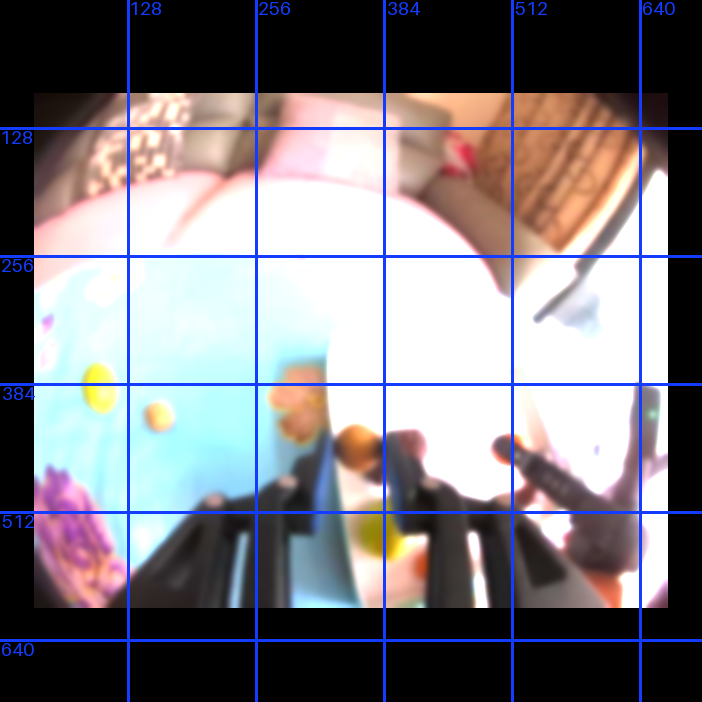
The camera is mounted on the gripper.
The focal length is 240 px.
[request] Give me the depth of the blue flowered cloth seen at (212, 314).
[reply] 21.1cm
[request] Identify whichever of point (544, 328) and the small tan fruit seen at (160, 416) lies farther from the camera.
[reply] point (544, 328)
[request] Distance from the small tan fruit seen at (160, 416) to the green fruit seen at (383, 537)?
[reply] 18.1cm
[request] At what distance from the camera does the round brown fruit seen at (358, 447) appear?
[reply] 11.7cm
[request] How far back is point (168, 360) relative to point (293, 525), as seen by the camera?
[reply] 11.0cm
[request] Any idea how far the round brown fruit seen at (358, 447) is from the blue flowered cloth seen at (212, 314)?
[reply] 19.9cm
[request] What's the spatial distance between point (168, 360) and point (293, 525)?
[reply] 19.6cm
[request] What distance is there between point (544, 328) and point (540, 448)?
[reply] 125.0cm
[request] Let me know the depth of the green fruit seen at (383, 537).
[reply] 13.1cm
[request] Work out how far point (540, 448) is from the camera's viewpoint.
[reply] 25.8cm
